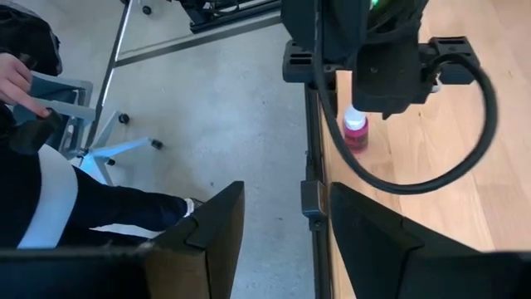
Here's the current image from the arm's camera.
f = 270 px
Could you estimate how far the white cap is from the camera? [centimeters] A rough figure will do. 34
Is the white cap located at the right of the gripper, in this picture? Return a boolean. true
